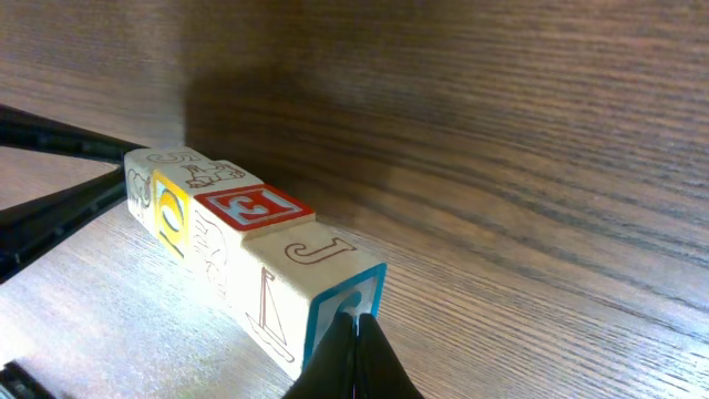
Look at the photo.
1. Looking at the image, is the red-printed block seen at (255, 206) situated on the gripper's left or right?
left
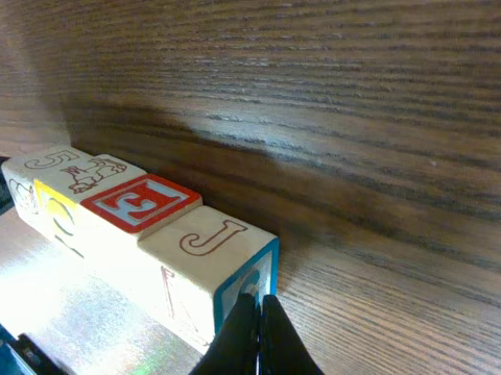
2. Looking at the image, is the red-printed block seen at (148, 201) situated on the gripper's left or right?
left
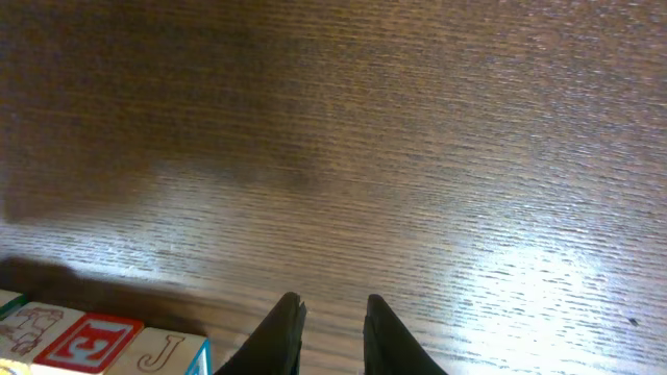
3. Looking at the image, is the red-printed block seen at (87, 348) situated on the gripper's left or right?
left
